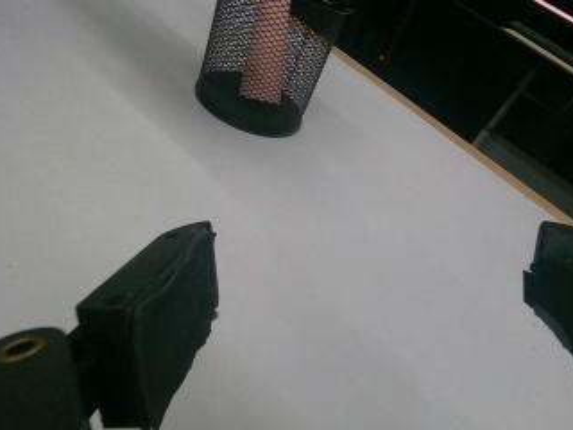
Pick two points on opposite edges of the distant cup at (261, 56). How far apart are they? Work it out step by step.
Actual size ≈ 7.6 cm
Edge pixels: (208, 43), (320, 71)
Size in pixels = sqrt((320 - 208)^2 + (71 - 43)^2) = 115 px
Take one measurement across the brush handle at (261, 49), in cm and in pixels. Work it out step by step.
Actual size ≈ 2.2 cm
Edge pixels: (249, 48), (284, 52)
Size in pixels = sqrt((284 - 249)^2 + (52 - 48)^2) = 35 px
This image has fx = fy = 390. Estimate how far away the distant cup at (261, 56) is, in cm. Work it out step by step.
Depth = focal length * actual size / size in pixels = 390 * 7.6 / 115 = 25.8 cm
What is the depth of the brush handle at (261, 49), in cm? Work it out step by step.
Depth = focal length * actual size / size in pixels = 390 * 2.2 / 35 = 24.5 cm
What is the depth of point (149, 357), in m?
0.061
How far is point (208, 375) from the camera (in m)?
0.141
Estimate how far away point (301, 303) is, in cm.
18.3
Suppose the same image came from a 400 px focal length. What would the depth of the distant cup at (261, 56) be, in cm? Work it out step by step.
Depth = focal length * actual size / size in pixels = 400 * 7.6 / 115 = 26.4 cm
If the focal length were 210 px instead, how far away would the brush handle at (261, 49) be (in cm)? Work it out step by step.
Depth = focal length * actual size / size in pixels = 210 * 2.2 / 35 = 13.2 cm
